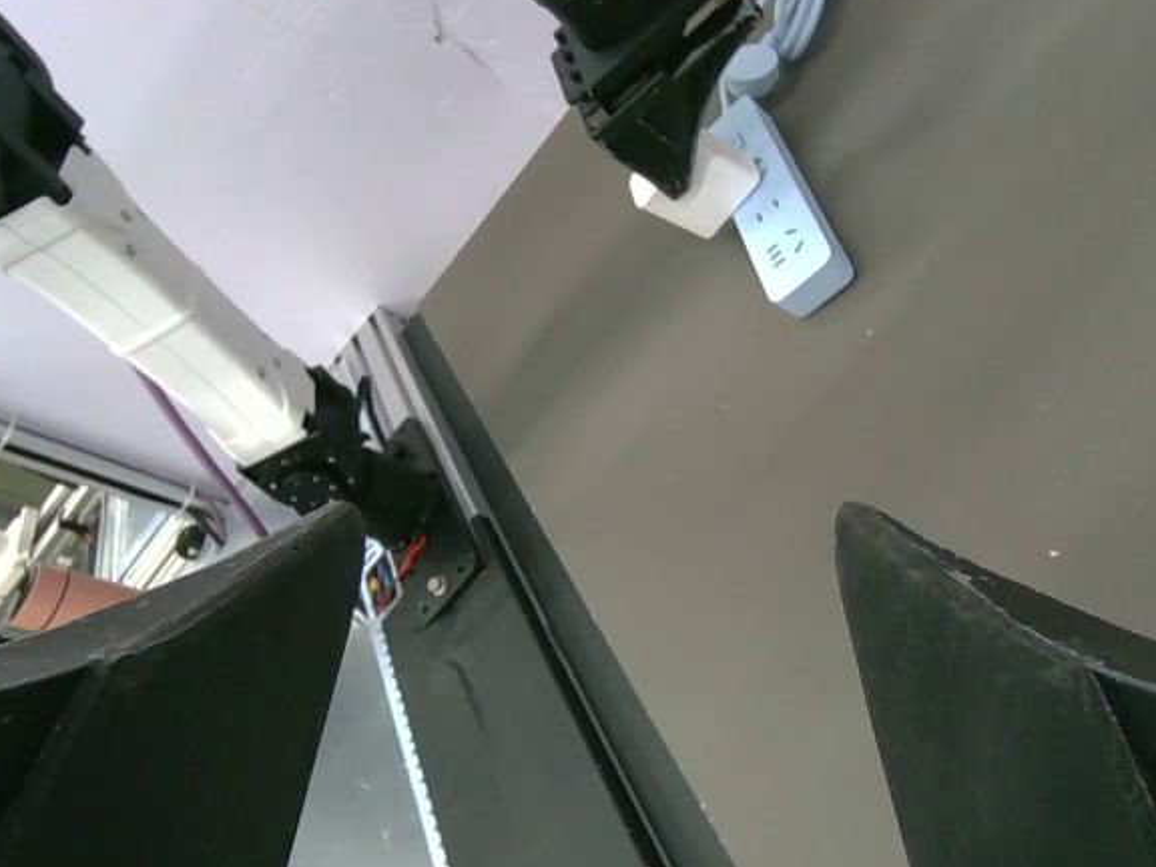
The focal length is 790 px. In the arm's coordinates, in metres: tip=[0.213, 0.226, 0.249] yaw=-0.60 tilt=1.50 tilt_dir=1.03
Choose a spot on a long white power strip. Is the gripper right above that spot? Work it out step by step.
Long white power strip: pixel (803, 265)
Spot straight below the gripper: (986, 736)
Error right in the image ~ -0.025 m
Error up in the image ~ 0.242 m
Image right, in the arm's axes = (cos(yaw), sin(yaw)) = (cos(-0.60), sin(-0.60)) = (0.825, -0.565)
Image up, in the arm's axes = (-sin(yaw), cos(yaw)) = (0.565, 0.825)
Move = error right * image right + error up * image up = -0.025 * (0.825, -0.565) + 0.242 * (0.565, 0.825) = (0.116, 0.214) m
New position = tip + move = (0.213, 0.226) + (0.116, 0.214) = (0.329, 0.440) m
Distance to move = sqrt(0.116**2 + 0.214**2) = 0.243 m
Lined up (within 0.02 m)? 0.243 >= 0.02, so no
